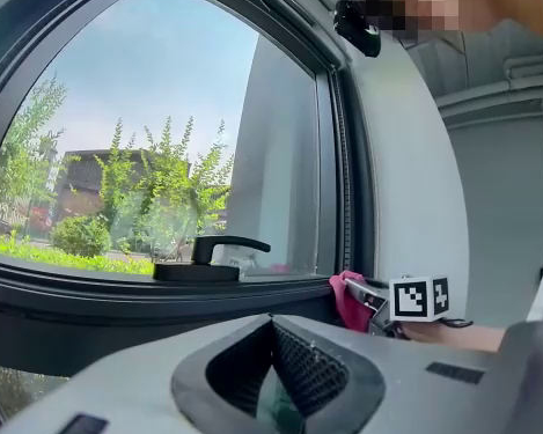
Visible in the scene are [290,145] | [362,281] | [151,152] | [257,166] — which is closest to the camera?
[151,152]

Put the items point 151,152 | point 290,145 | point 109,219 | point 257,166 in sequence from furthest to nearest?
point 290,145
point 257,166
point 151,152
point 109,219

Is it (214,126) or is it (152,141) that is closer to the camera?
(152,141)

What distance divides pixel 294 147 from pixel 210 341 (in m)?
0.525

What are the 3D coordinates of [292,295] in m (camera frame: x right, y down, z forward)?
(0.033, 0.123, 0.256)

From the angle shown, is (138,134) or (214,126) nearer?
(138,134)

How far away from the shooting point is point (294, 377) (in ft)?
0.240

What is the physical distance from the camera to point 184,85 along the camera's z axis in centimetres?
30.4

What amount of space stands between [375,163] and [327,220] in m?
0.226

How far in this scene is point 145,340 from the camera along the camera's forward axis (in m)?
0.123

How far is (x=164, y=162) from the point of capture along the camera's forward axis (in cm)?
27.7

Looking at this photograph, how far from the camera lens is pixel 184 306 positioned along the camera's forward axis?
152mm

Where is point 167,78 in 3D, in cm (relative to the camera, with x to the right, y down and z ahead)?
(-21.5, -29.6, 28.1)

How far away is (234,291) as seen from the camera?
21.4 cm

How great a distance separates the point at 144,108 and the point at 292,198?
0.404m

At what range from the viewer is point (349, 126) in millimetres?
490

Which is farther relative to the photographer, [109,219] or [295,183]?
[295,183]

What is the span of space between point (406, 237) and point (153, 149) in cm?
56.8

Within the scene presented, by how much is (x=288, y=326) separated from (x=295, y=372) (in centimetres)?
2.5

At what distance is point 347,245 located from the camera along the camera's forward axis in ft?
1.343

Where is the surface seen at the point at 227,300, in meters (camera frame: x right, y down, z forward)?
(-0.051, 0.096, 0.186)

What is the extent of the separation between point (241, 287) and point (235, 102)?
1.339 feet

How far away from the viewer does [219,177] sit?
0.353 m
